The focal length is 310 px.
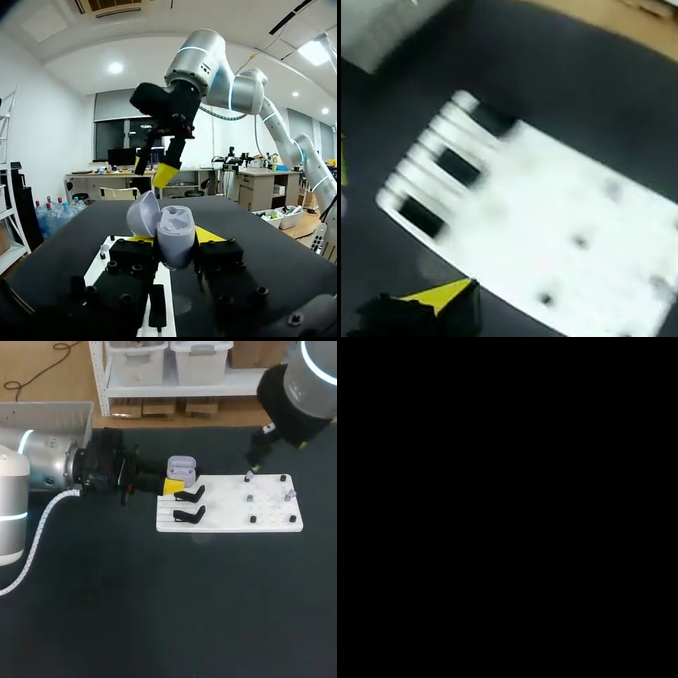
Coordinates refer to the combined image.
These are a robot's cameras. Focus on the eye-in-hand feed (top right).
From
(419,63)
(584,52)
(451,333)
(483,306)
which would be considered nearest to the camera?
(451,333)

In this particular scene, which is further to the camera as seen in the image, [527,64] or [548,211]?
[527,64]

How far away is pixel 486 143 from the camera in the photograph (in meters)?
0.33

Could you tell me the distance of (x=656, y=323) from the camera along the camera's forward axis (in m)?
0.23

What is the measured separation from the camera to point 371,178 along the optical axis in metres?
0.34

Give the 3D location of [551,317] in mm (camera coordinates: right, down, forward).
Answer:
(30, 129, 250)

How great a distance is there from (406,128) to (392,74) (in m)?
0.10

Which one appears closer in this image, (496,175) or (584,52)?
(496,175)

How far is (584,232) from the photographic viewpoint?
0.27 metres

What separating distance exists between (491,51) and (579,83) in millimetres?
127

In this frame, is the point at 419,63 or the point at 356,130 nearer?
the point at 356,130

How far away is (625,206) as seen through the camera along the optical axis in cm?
27.7

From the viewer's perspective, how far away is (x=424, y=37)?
0.42 metres

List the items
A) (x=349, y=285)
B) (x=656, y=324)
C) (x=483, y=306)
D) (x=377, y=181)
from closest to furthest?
(x=656, y=324) < (x=483, y=306) < (x=349, y=285) < (x=377, y=181)

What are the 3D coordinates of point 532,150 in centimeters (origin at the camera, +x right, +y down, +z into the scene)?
(2.3, -1.8, 31.5)

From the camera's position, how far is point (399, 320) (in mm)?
71

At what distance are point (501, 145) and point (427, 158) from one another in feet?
0.27

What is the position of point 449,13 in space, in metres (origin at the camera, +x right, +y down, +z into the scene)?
(-0.106, -0.231, 0.436)

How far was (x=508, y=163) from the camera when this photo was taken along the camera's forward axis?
31.3cm

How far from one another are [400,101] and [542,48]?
0.629 ft

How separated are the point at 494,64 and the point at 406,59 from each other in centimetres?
13.3

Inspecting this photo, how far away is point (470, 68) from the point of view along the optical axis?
381 millimetres
